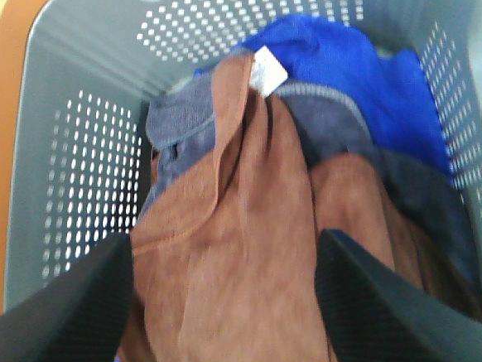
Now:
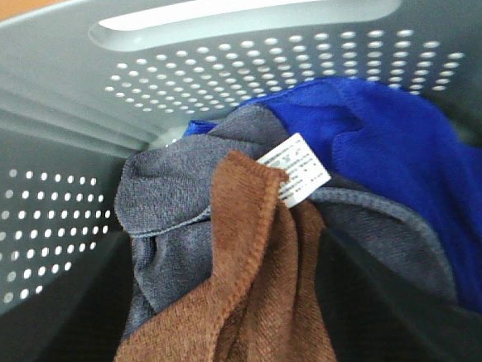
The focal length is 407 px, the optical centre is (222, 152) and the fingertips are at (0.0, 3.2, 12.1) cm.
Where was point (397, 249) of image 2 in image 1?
[332, 118]
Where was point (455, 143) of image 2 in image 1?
[375, 56]
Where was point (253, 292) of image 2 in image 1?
[238, 133]
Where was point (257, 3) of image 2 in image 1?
out of view
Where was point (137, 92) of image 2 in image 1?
[158, 39]
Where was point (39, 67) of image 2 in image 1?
[98, 16]
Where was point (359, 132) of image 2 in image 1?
[310, 53]
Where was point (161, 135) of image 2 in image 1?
[174, 85]
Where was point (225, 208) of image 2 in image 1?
[221, 91]
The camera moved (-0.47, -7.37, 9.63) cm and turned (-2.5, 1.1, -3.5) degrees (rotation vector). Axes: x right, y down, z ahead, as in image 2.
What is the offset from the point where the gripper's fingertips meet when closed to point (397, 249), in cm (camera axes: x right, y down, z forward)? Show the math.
In image 1: (332, 118)
Lens distortion: small
Corrected for the turn = (332, 118) rotated by (2.5, -1.1, 3.5) degrees = (327, 107)
Disparity in y = 107 − 249 = -142 px
Pixels from centre = 107 − 152 = -45 px
Depth = (focal length × move down − pixels from centre × move ahead) ÷ disparity = (407 × (-7.37) − (-45) × 9.63) ÷ (-142) = (-2999.59 − (-433.35)) ÷ (-142) = -2566.24 ÷ (-142) = 18.1 cm
Right of the camera = (x − centre x) × depth ÷ focal length = (397 − 222) × 18.1 ÷ 407 = 7.8 cm
Down from the camera = (y − centre y) × depth ÷ focal length = (249 − 152) × 18.1 ÷ 407 = 4.3 cm
Offset = (right, down, depth) − fingertips = (7.8, 4.3, 18.1) − (0.0, 3.2, 12.1) = (7.8, 1.1, 6.0) cm
Between the fingers? no
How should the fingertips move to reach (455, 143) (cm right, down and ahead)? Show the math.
In image 1: (375, 56)
Lens distortion: small
Corrected for the turn = (375, 56) rotated by (2.5, -1.1, 3.5) degrees = (374, 47)
Disparity in y = 47 − 143 = -96 px
Pixels from centre = 47 − 152 = -105 px
Depth = (focal length × move down − pixels from centre × move ahead) ÷ disparity = (407 × (-7.37) − (-105) × 9.63) ÷ (-96) = (-2999.59 − (-1011.15)) ÷ (-96) = -1988.44 ÷ (-96) = 20.7 cm
Right of the camera ≈ 11.7 cm
Down from the camera ≈ -0.4 cm
Offset = (right, down, depth) − fingertips = (11.7, -0.4, 20.7) − (0.0, 3.2, 12.1) = (11.7, -3.6, 8.6) cm
Between the fingers? no
